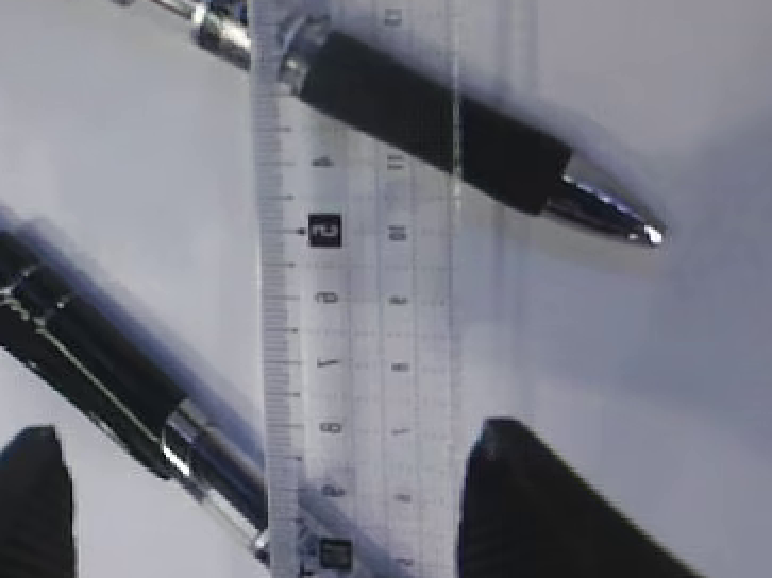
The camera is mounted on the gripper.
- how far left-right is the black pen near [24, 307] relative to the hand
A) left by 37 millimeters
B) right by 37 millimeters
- A) left by 37 millimeters
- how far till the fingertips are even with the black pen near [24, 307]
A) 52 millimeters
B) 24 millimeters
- A) 52 millimeters
